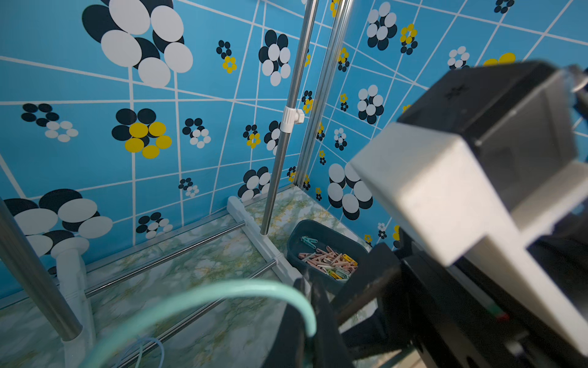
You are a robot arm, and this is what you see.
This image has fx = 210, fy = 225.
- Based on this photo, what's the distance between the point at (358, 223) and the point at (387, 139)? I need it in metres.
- 0.834 metres
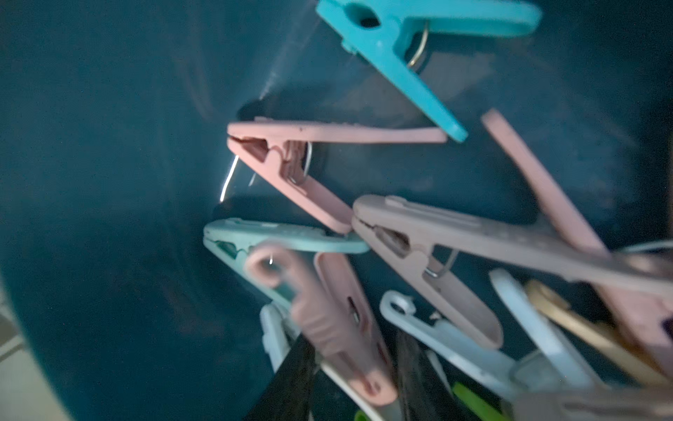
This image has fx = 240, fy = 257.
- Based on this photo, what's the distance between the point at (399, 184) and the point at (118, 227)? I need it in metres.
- 0.092 metres
